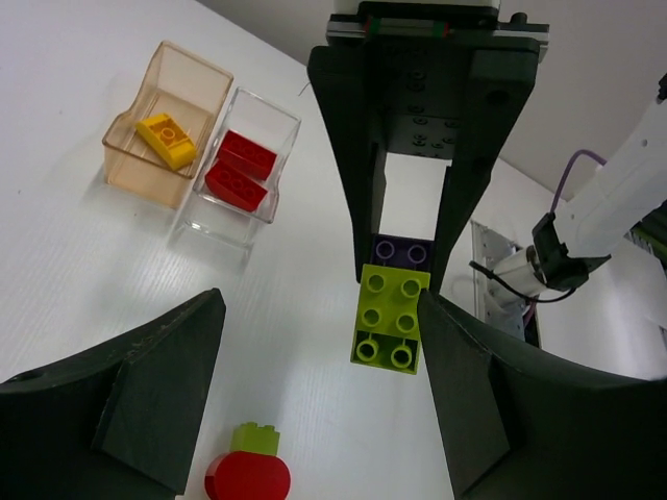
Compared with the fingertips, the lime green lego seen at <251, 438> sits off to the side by 6 centimetres to the left.
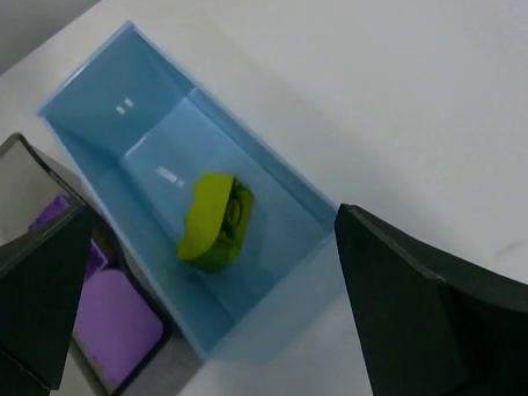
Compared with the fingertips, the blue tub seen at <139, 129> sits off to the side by 5 centimetres to the left.
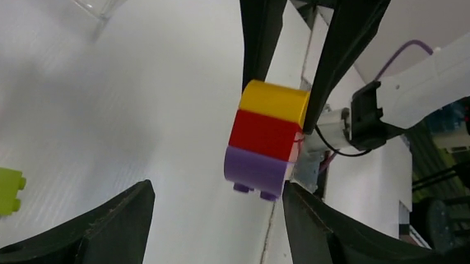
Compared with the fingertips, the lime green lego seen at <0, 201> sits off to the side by 15 centimetres to the left.
